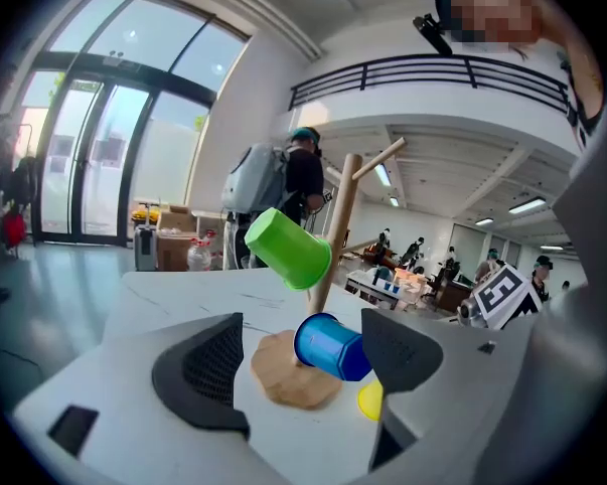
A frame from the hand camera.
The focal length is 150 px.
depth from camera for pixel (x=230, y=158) The depth is 2147 millimeters.
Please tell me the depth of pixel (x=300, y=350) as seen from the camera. It's roughly 165 millimeters from the lens.
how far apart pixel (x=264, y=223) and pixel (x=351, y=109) About 2283 millimeters apart.
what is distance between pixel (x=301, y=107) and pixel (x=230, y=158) ~1491 millimeters
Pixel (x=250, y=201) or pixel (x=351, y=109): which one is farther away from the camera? My answer is pixel (x=351, y=109).
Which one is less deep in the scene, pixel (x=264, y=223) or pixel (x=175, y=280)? That would be pixel (x=264, y=223).
